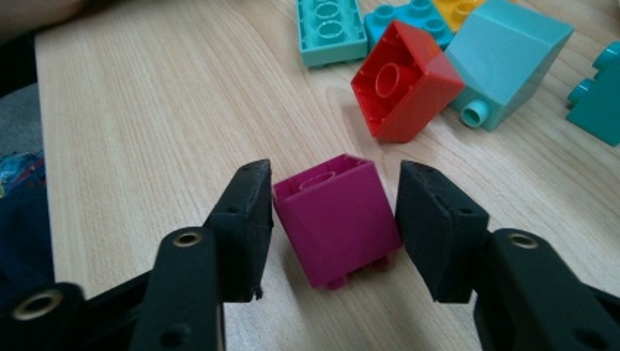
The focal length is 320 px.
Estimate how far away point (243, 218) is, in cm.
7.0
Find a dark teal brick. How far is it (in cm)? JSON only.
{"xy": [598, 94], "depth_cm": 10.9}
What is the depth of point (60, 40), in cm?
21.6
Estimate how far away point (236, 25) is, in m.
0.19
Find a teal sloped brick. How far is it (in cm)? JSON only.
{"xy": [505, 62], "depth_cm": 11.2}
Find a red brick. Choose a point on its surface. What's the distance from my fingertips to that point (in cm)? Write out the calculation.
Where the fingertips would meet: pixel (334, 193), depth: about 11.2 cm
Red brick: pixel (404, 82), depth: about 11.4 cm
Forward = object depth - fingertip depth = 11.4 - 11.2 = 0.2 cm
Right of the fingertips: about 2.5 cm
Down from the fingertips: about -4.0 cm
Total distance = sqrt(forward^2 + right^2 + down^2) = sqrt(0.2^2 + 2.5^2 + (-4.0)^2) = 4.7 cm
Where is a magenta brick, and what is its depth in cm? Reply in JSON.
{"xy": [337, 220], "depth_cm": 8.4}
